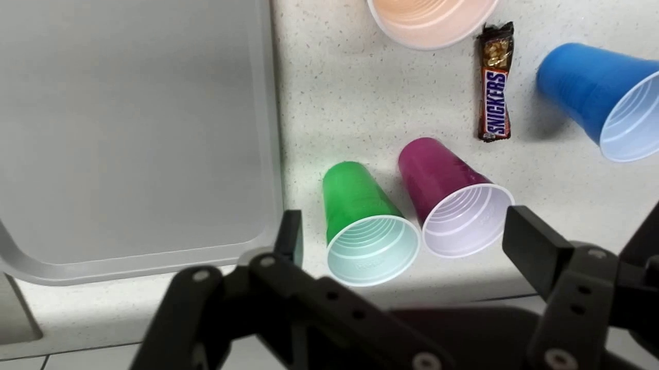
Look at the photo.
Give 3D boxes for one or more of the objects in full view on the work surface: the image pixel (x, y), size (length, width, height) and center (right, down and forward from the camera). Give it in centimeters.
1. green plastic cup: [370, 242]; [9.1, 8.8, 11.8]; [3.3, 3.0, 39.6] cm
2. purple plastic cup: [460, 212]; [9.4, 8.7, 11.9]; [12.2, 0.3, 39.8] cm

